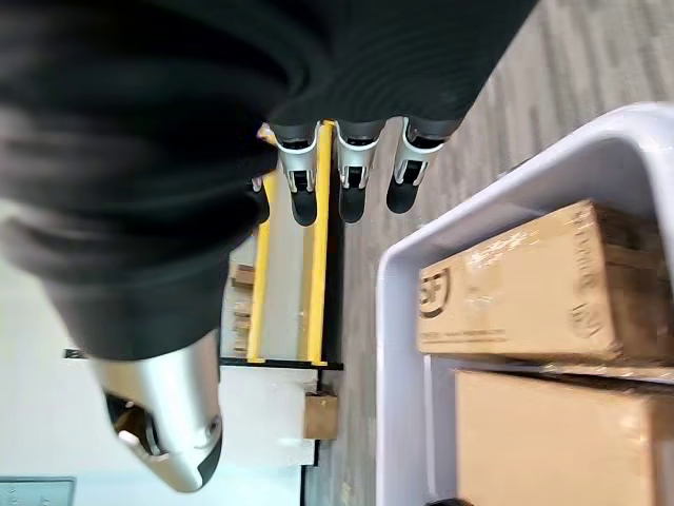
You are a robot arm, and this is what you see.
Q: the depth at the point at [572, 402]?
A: Approximately 0.300 m.
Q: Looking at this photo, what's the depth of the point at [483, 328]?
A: The point at [483, 328] sits about 0.355 m away.
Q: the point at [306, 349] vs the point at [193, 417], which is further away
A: Farther: the point at [306, 349]
